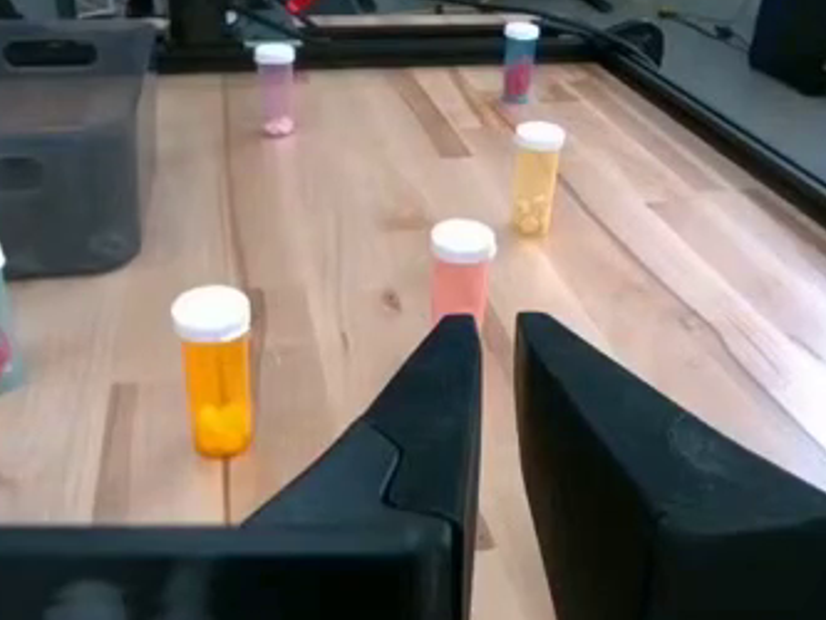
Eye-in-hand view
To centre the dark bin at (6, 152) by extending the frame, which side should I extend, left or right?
left
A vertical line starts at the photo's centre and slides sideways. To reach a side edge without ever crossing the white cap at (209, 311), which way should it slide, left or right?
right
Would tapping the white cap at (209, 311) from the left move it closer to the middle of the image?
yes
